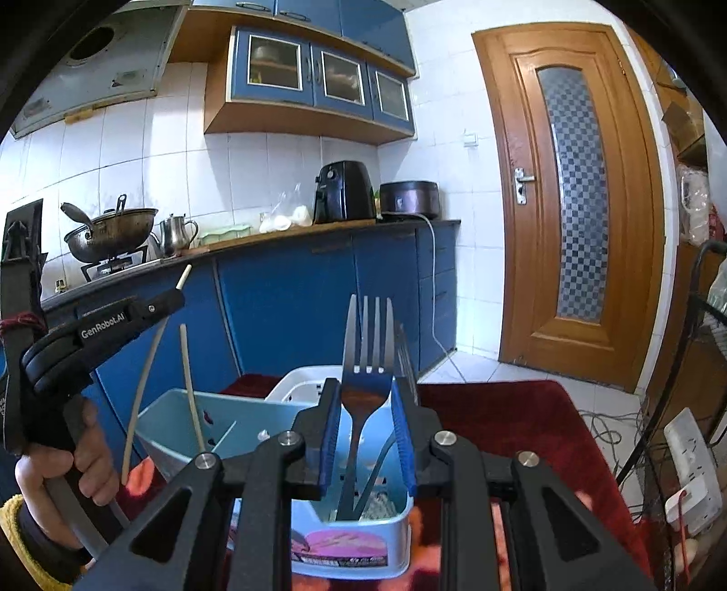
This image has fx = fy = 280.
the dark red cloth seen at column 508, row 432 distance from the white basket seen at column 300, row 386:
257 mm
distance between the steel fork seen at column 366, row 384 and the light blue utensil holder seen at column 385, row 531:
88 mm
measured depth of the wooden door seen at column 576, row 195:
906 mm
the surface at column 571, row 313 camera distance:
1093 mm
measured distance the surface at column 523, row 152 to the surface at column 297, row 342:
1295 mm
camera-to-dark red cloth seen at column 508, row 432 distance:
283 mm
front-most of the light blue utensil holder seen at column 385, row 531, the white basket seen at column 300, row 386:
The light blue utensil holder
